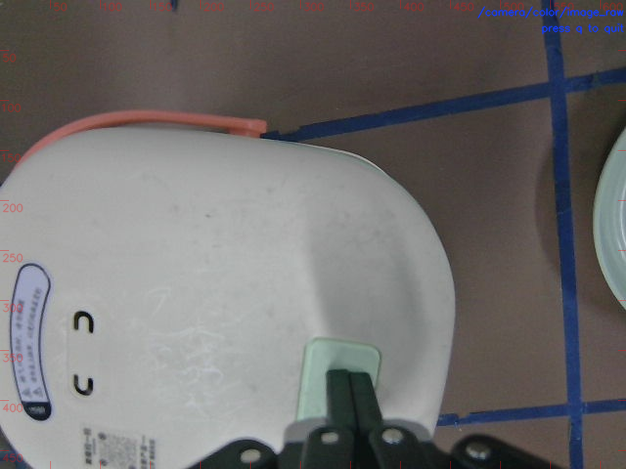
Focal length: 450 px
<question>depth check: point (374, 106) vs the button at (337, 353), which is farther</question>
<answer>point (374, 106)</answer>
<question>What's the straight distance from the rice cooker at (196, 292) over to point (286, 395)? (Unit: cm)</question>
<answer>approximately 4.9 cm</answer>
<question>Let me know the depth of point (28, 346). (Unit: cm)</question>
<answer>approximately 16.9 cm</answer>
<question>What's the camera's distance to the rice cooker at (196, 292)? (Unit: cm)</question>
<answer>approximately 15.6 cm</answer>
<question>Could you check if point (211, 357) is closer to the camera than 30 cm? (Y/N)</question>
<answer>Y</answer>
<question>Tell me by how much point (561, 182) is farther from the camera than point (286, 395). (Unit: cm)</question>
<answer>approximately 14.9 cm</answer>
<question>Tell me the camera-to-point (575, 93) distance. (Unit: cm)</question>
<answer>approximately 29.8 cm</answer>
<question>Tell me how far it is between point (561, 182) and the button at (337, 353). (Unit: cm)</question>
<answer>approximately 23.5 cm</answer>
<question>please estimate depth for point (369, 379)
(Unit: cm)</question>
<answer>approximately 15.1 cm</answer>
